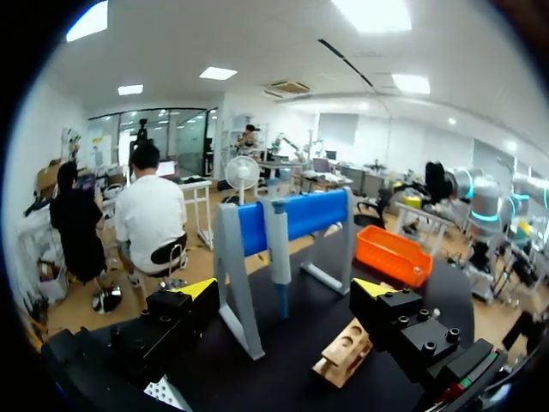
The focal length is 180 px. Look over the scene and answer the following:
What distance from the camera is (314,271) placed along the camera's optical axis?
0.509 meters

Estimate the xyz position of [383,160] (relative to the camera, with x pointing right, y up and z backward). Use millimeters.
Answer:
(2911, 1605, -4606)

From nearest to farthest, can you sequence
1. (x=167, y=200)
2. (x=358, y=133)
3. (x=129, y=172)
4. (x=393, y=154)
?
(x=167, y=200)
(x=129, y=172)
(x=393, y=154)
(x=358, y=133)

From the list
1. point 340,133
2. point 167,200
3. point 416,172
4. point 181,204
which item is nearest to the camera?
point 167,200

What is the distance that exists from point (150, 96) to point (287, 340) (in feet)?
18.729

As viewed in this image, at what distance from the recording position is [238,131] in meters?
4.176

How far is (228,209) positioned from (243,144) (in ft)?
13.043

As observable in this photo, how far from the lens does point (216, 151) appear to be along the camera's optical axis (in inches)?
176.39

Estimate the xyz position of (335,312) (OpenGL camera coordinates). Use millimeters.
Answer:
(125, -235, -380)

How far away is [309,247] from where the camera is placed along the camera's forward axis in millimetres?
659

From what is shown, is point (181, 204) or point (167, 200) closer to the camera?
point (167, 200)

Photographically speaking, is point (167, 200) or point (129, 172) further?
point (129, 172)

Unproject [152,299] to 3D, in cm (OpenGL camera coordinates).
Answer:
(-6.1, -3.9, -6.2)

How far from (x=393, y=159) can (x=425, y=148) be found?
1.065m

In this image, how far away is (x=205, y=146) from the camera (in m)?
5.149

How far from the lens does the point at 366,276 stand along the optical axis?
511 millimetres

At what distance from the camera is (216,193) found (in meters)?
3.804

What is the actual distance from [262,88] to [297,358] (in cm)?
486.0

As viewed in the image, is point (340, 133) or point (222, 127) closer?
point (222, 127)

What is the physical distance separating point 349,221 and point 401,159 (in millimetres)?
5181

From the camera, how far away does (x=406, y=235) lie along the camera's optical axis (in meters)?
2.111

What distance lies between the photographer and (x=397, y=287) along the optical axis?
0.449 metres

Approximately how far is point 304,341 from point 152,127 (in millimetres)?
5945
